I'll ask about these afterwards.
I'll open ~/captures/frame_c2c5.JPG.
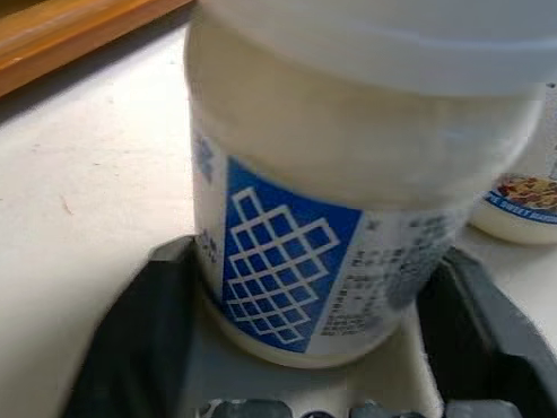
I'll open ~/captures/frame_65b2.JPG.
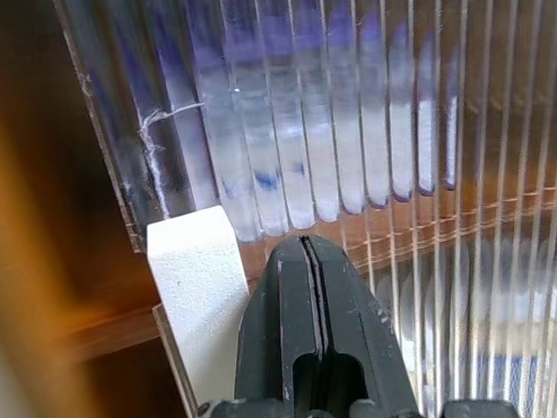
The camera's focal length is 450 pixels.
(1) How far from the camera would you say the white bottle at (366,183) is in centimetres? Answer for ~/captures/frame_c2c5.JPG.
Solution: 6.1 cm.
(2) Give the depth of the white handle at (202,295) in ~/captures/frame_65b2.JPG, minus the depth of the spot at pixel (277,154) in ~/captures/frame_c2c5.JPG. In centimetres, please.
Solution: 2.8 cm.
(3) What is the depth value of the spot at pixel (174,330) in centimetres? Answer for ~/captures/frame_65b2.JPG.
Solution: 9.4 cm.
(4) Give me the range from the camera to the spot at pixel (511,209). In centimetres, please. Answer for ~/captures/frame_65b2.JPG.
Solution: 18.2 cm.
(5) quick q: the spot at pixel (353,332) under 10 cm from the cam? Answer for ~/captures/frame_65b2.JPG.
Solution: Yes.
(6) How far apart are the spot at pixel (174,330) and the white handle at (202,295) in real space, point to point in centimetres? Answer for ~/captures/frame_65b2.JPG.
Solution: 1.2 cm.
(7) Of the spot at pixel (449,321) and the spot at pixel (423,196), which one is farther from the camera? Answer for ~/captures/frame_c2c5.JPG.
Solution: The spot at pixel (449,321).
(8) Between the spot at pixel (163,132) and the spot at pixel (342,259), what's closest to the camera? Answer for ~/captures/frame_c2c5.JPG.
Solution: The spot at pixel (342,259).
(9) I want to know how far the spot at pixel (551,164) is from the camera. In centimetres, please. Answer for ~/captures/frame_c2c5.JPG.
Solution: 11.8 cm.
